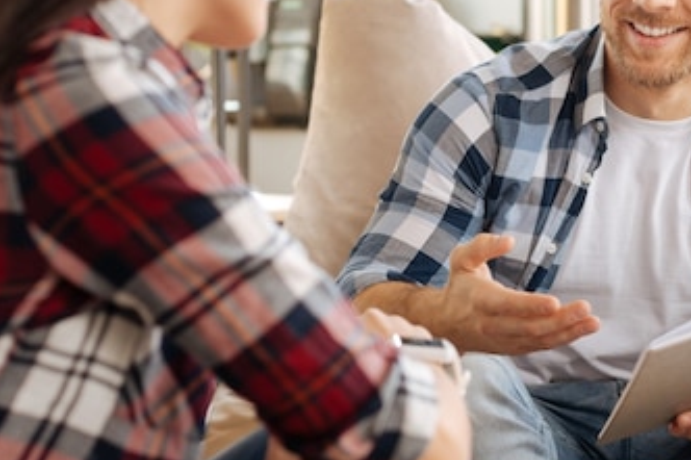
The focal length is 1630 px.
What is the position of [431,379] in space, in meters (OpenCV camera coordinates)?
(0.05, 0.09, 0.99)

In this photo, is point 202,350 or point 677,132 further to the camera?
point 677,132

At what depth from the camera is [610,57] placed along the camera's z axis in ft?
6.80

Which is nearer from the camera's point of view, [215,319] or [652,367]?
[215,319]

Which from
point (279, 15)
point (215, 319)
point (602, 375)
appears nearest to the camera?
point (215, 319)

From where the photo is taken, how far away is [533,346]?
162cm

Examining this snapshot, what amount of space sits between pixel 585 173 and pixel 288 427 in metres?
1.16

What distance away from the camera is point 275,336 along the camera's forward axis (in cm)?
93

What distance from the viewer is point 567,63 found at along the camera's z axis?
83.8 inches

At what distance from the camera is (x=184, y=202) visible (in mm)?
920

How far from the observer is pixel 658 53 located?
202 cm

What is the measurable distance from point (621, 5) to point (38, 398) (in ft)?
4.20

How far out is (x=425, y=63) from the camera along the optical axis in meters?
2.36

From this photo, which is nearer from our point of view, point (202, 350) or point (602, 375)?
point (202, 350)

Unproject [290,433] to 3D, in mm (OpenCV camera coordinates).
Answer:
(-32, 118, 954)

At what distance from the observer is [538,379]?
199cm

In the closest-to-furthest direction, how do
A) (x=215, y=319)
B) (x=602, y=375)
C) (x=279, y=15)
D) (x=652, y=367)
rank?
1. (x=215, y=319)
2. (x=652, y=367)
3. (x=602, y=375)
4. (x=279, y=15)

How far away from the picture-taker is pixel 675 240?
2.02 m

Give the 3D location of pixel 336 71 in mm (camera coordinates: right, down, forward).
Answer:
(-14, -234, 2411)

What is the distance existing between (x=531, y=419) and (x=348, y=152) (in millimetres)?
681

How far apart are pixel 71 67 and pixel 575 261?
1.18 m

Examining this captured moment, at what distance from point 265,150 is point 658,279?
131 inches

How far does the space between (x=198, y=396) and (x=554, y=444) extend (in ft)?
2.92
